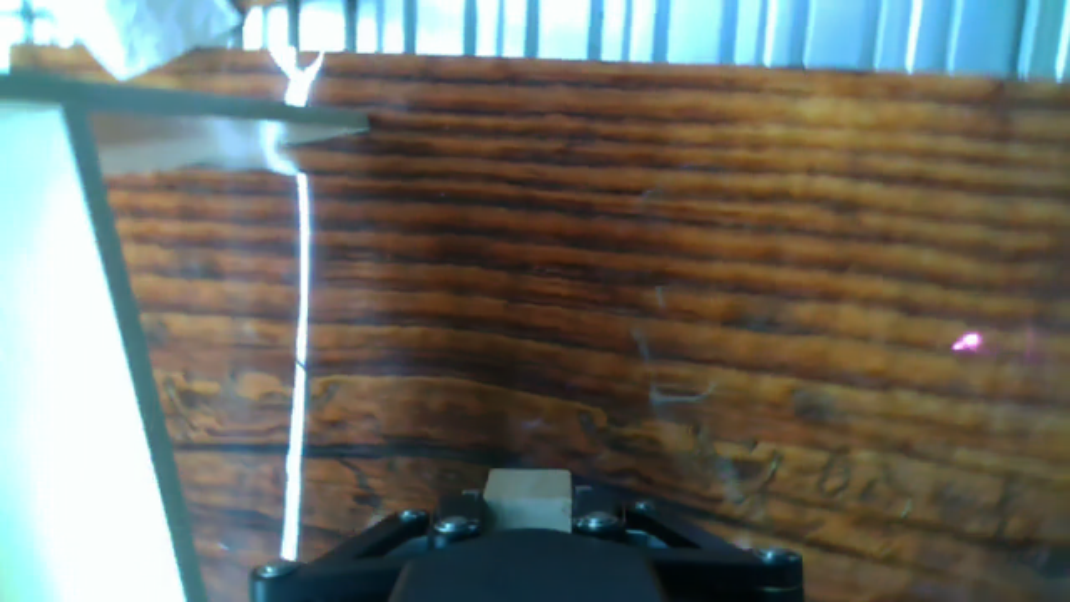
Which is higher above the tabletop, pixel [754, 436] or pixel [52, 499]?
pixel [52, 499]

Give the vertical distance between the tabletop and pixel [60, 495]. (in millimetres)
260

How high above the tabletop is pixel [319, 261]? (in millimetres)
0

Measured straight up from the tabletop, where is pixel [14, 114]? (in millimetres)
264

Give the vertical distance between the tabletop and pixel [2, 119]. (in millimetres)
264

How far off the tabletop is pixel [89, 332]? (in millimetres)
262

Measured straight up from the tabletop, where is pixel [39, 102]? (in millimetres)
263

